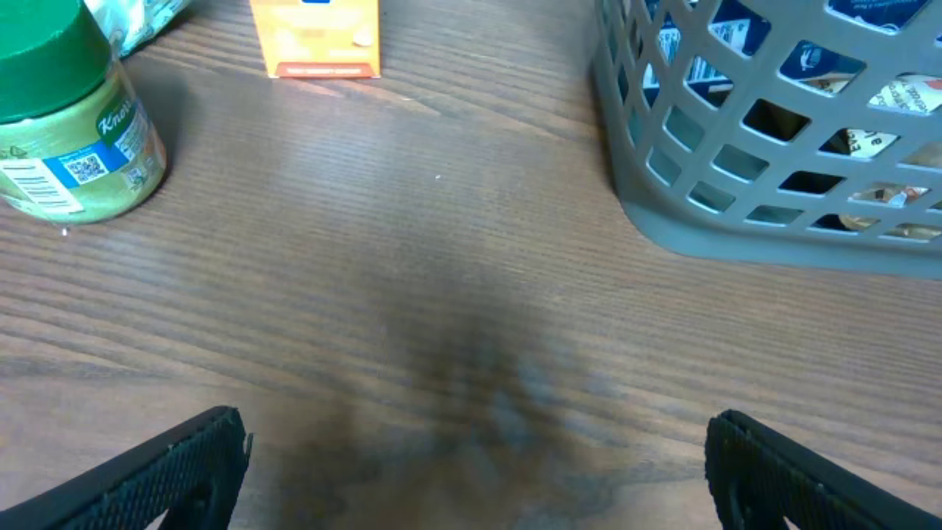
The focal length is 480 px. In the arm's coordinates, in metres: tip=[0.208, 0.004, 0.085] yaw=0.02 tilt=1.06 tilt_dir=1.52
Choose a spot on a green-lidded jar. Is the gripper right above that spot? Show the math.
Green-lidded jar: pixel (83, 156)
Going straight down, the gripper lands at: (434, 505)
Error right in the image: about -0.153 m
Error up in the image: about 0.117 m
Image right, in the arm's axes = (cos(yaw), sin(yaw)) = (cos(0.02), sin(0.02)) = (1.000, 0.020)
Image up, in the arm's axes = (-sin(yaw), cos(yaw)) = (-0.020, 1.000)
Move = error right * image right + error up * image up = -0.153 * (1.000, 0.020) + 0.117 * (-0.020, 1.000) = (-0.155, 0.114) m
Target = tip + move = (0.208, 0.004) + (-0.155, 0.114) = (0.053, 0.118) m
Distance to move = sqrt((-0.155)^2 + 0.114^2) = 0.192 m
Lined up (within 0.02 m)? 0.192 >= 0.02, so no
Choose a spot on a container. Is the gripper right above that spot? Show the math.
Container: pixel (741, 186)
Going straight down, the gripper lands at: (434, 505)
Error right in the image: about 0.128 m
Error up in the image: about 0.127 m
Image right, in the arm's axes = (cos(yaw), sin(yaw)) = (cos(0.02), sin(0.02)) = (1.000, 0.020)
Image up, in the arm's axes = (-sin(yaw), cos(yaw)) = (-0.020, 1.000)
Move = error right * image right + error up * image up = 0.128 * (1.000, 0.020) + 0.127 * (-0.020, 1.000) = (0.125, 0.130) m
Target = tip + move = (0.208, 0.004) + (0.125, 0.130) = (0.333, 0.134) m
Distance to move = sqrt(0.125^2 + 0.130^2) = 0.180 m
Lined up (within 0.02 m)? 0.180 >= 0.02, so no
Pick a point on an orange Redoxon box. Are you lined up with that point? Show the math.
Orange Redoxon box: pixel (318, 34)
Going straight down, the gripper lands at: (434, 505)
Error right in the image: about -0.082 m
Error up in the image: about 0.235 m
Image right, in the arm's axes = (cos(yaw), sin(yaw)) = (cos(0.02), sin(0.02)) = (1.000, 0.020)
Image up, in the arm's axes = (-sin(yaw), cos(yaw)) = (-0.020, 1.000)
Move = error right * image right + error up * image up = -0.082 * (1.000, 0.020) + 0.235 * (-0.020, 1.000) = (-0.087, 0.233) m
Target = tip + move = (0.208, 0.004) + (-0.087, 0.233) = (0.121, 0.237) m
Distance to move = sqrt((-0.087)^2 + 0.233^2) = 0.249 m
Lined up (within 0.02 m)? 0.249 >= 0.02, so no
